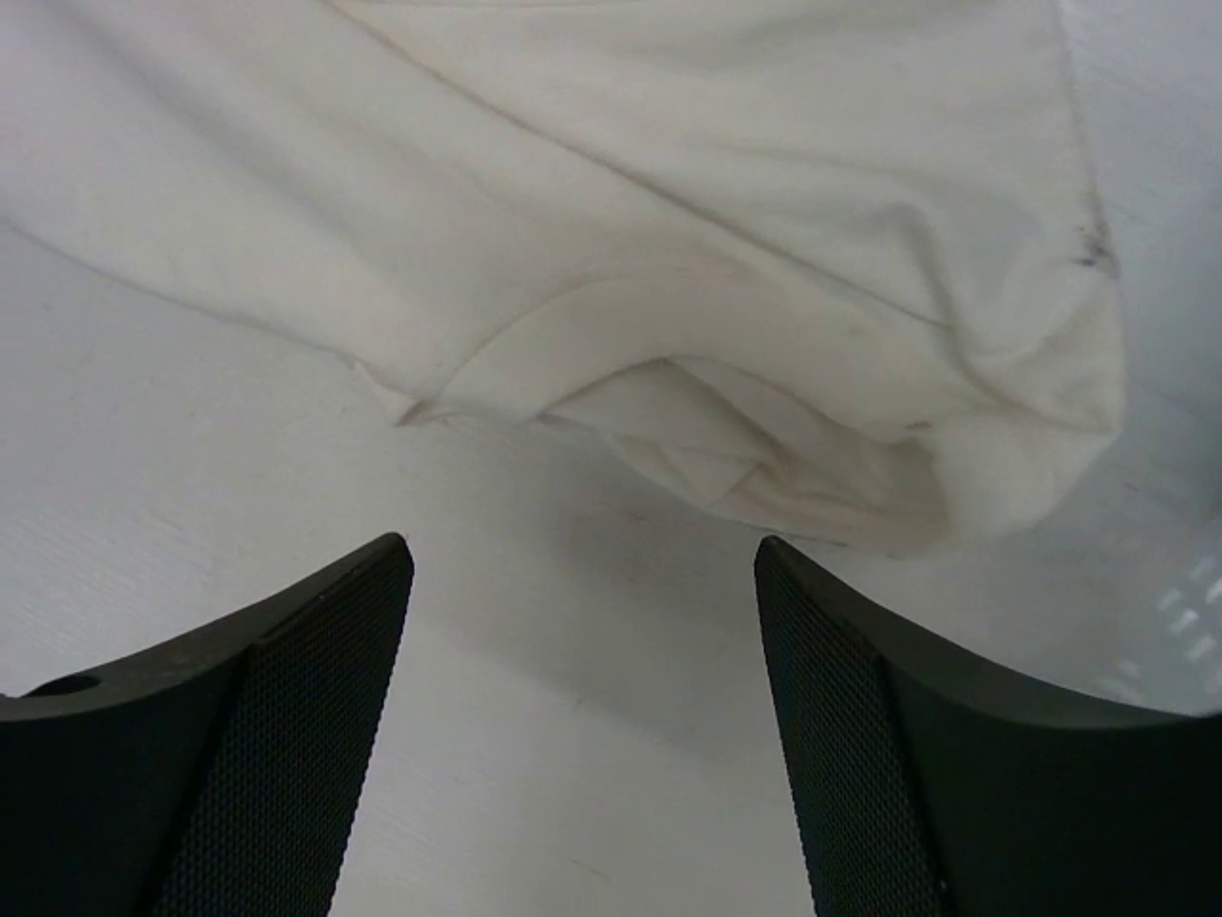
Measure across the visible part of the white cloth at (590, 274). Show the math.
Real size ≈ 25.5 cm
Endpoints: (111, 274), (1108, 274)
Size in pixels = 1108 − 111 = 997 px
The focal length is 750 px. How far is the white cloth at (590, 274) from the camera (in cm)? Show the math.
Distance from the camera = focal length × real size / size in pixels = 750 × 25.5 / 997 = 19.2 cm
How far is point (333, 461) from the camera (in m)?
0.242
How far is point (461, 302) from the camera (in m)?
0.174
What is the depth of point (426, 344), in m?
0.178
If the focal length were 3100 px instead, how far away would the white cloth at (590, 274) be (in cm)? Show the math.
Distance from the camera = focal length × real size / size in pixels = 3100 × 25.5 / 997 = 79.3 cm
